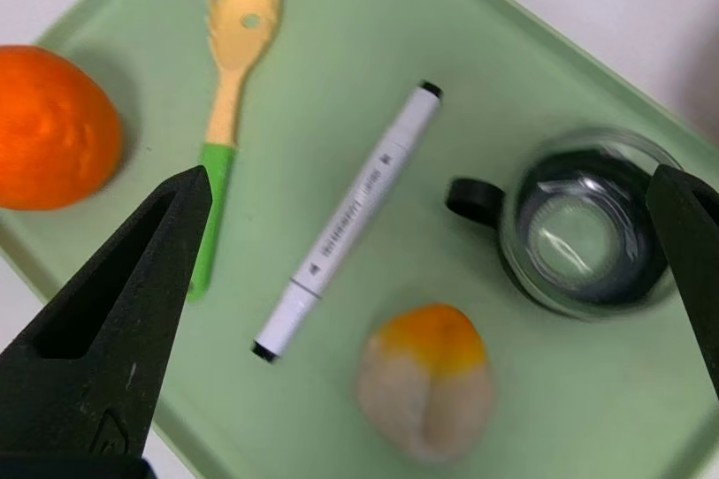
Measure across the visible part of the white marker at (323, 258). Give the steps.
Physical size ≈ 15.3 cm
Edges: (261, 357), (434, 85)
Apparent size = √((434 - 261)² + (357 - 85)²) = 322 px
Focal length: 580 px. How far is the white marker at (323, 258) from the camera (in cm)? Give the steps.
Distance from the camera = focal length · physical size / apparent size = 580 · 15.3 / 322 = 27.6 cm
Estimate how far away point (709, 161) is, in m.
0.272
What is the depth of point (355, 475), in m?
0.255
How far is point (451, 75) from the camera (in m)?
0.297
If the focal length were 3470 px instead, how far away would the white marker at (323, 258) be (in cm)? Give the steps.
Distance from the camera = focal length · physical size / apparent size = 3470 · 15.3 / 322 = 164.9 cm
